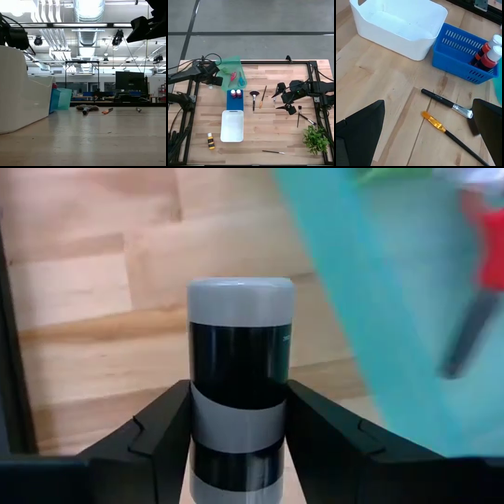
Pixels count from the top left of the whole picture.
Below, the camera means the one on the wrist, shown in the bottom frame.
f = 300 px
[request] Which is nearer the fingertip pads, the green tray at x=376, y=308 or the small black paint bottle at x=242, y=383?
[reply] The small black paint bottle.
